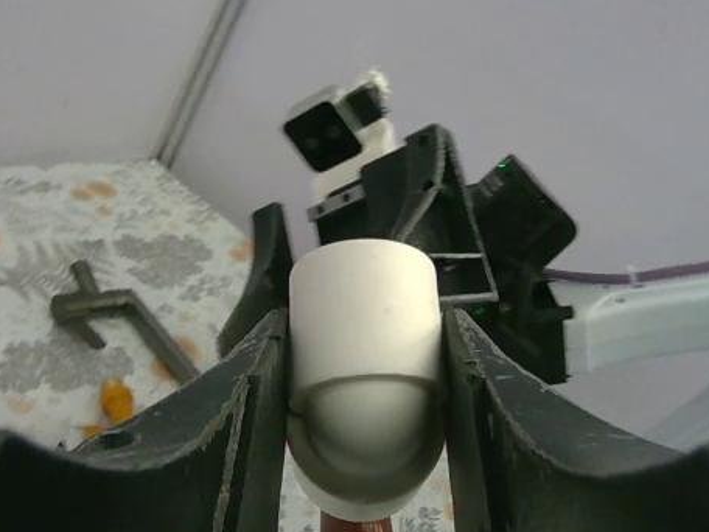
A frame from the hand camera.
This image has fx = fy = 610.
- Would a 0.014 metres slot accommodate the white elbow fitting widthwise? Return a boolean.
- False
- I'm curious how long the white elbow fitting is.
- 0.060 metres
